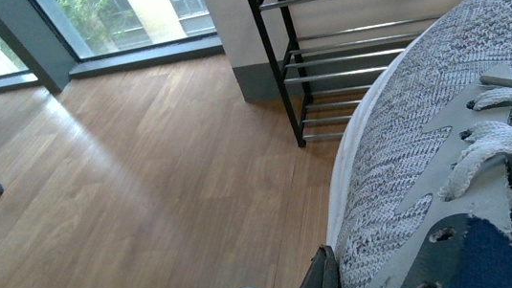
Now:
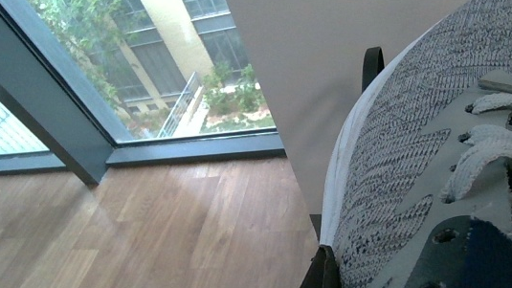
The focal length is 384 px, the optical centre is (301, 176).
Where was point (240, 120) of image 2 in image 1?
hidden
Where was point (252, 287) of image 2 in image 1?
out of view
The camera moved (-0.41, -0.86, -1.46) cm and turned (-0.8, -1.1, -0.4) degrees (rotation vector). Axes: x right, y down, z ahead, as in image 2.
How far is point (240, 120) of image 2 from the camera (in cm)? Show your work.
In image 1: hidden, so can't triangulate
Depth by eye ≈ 130.0 cm
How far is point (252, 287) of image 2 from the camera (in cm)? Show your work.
In image 1: out of view, so can't triangulate
Depth by eye ≈ 96.5 cm
